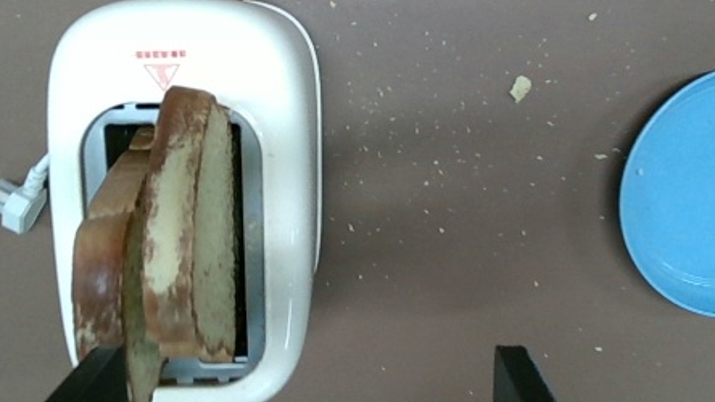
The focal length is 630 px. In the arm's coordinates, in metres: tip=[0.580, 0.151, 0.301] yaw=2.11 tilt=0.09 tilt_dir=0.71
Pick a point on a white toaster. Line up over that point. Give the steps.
White toaster: pixel (287, 118)
Where the gripper would land: (331, 133)
Error right in the image ≈ -0.018 m
Error up in the image ≈ 0.039 m
Image right, in the arm's axes = (cos(yaw), sin(yaw)) = (cos(2.11), sin(2.11)) = (-0.513, 0.858)
Image up, in the arm's axes = (-sin(yaw), cos(yaw)) = (-0.858, -0.513)
Move = error right · image right + error up · image up = -0.018 · (-0.513, 0.858) + 0.039 · (-0.858, -0.513) = (-0.024, -0.035) m
New position = tip + move = (0.580, 0.151) + (-0.024, -0.035) = (0.556, 0.116) m
Distance to move = √((-0.024)² + (-0.035)²) = 0.042 m
Lined up before moving (within 0.02 m)? 0.042 ≥ 0.02, so no
